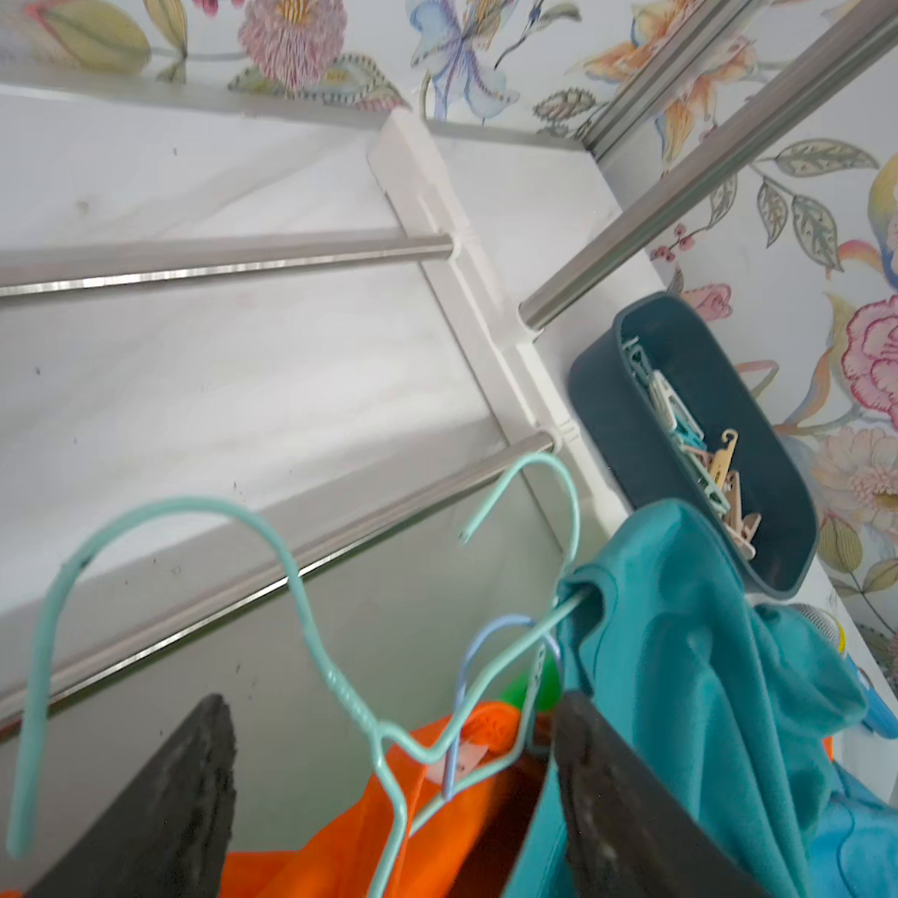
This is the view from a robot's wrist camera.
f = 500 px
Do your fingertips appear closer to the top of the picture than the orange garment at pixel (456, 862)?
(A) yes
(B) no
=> A
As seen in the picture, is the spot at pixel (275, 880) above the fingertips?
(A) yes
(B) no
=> B
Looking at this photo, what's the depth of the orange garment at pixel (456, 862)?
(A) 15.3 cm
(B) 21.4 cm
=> A
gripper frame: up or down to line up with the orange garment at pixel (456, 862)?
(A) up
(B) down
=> B
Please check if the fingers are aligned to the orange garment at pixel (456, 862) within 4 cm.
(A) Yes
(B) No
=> B
